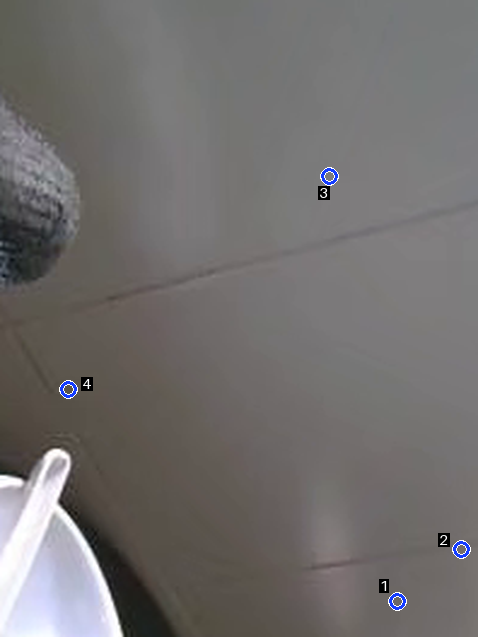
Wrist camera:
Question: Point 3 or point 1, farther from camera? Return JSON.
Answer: {"answer": "point 1"}

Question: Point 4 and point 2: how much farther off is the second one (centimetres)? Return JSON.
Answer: {"answer_cm": 6.5}

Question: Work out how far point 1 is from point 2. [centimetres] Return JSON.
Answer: {"answer_cm": 5.8}

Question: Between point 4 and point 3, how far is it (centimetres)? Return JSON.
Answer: {"answer_cm": 15.1}

